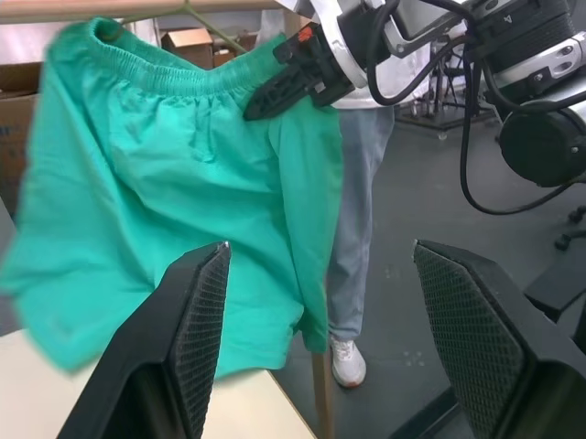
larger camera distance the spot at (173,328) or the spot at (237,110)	the spot at (237,110)
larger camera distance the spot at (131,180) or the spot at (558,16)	the spot at (131,180)
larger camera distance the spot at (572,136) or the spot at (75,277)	the spot at (75,277)
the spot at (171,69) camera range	33.1 cm
